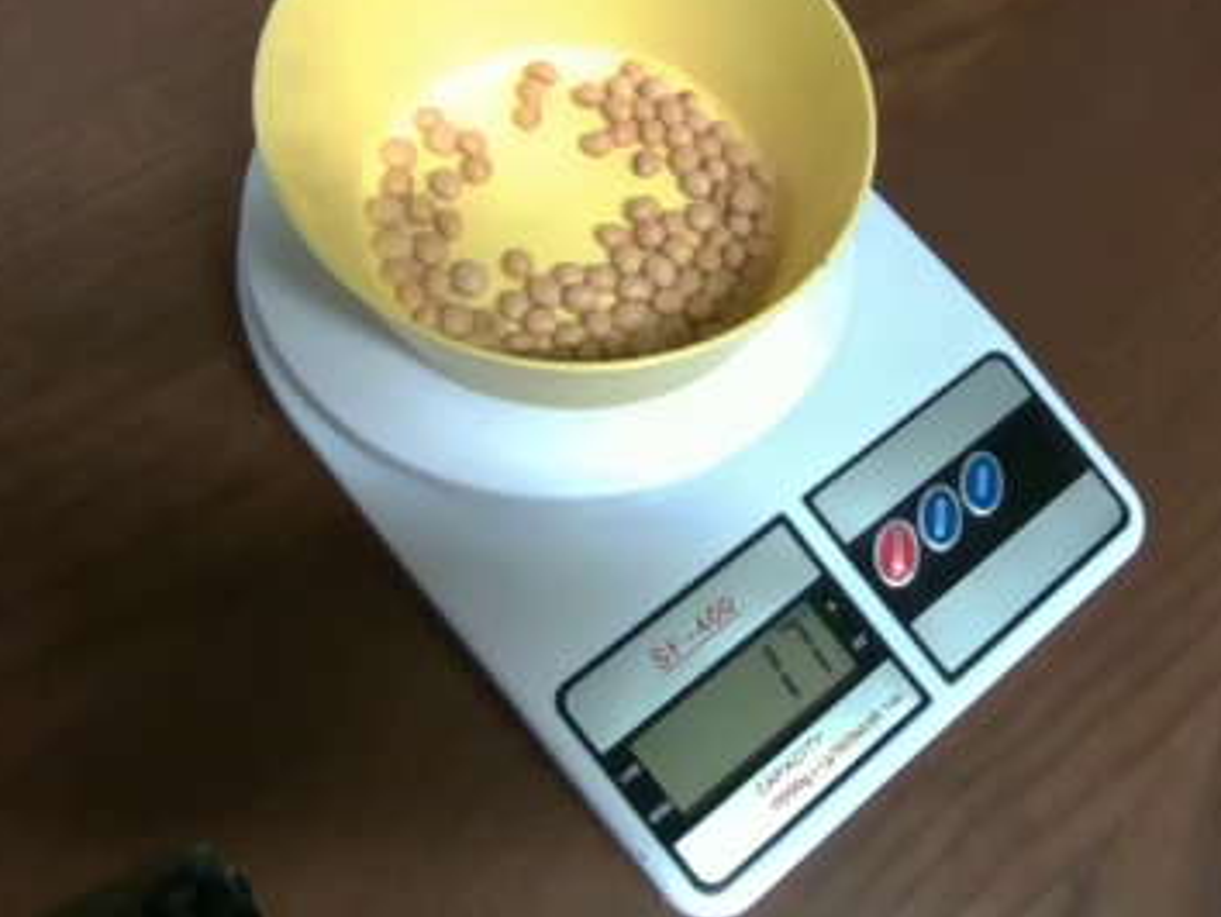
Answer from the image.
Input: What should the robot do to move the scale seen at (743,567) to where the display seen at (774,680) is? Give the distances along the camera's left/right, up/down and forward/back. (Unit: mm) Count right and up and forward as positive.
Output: 7, -25, -4
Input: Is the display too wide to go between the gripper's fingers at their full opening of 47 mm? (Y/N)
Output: N
